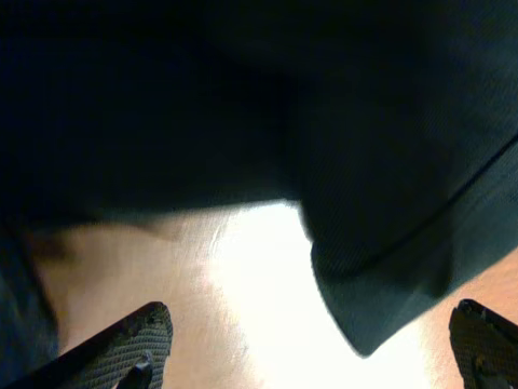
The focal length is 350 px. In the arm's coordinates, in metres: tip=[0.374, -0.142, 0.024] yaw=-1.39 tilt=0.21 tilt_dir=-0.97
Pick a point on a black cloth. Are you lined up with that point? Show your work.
Black cloth: pixel (246, 97)
Where the gripper would land: (291, 254)
Gap right in the image ≈ -0.012 m
Gap up in the image ≈ 0.055 m
Image right, in the arm's axes = (cos(yaw), sin(yaw)) = (cos(-1.39), sin(-1.39)) = (0.180, -0.984)
Image up, in the arm's axes = (-sin(yaw), cos(yaw)) = (0.984, 0.180)
Move = gap right × image right + gap up × image up = -0.012 × (0.180, -0.984) + 0.055 × (0.984, 0.180) = (0.052, 0.022) m
Goal = tip + move = (0.374, -0.142) + (0.052, 0.022) = (0.426, -0.120) m
Distance to move = √(0.052² + 0.022²) = 0.056 m
Lined up (within 0.02 m)? 0.056 ≥ 0.02, so no
